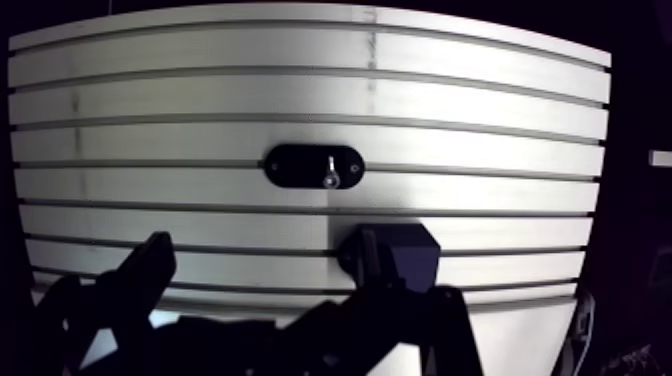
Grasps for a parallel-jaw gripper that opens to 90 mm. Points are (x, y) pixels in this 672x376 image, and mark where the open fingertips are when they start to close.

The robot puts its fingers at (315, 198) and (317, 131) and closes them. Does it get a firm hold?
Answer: Yes

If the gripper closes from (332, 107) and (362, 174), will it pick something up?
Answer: No

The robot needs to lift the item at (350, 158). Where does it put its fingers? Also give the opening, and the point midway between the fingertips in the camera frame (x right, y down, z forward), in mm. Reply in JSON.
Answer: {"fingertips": [[312, 195], [314, 134]], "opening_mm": 66, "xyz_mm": [-20, -35, 403]}

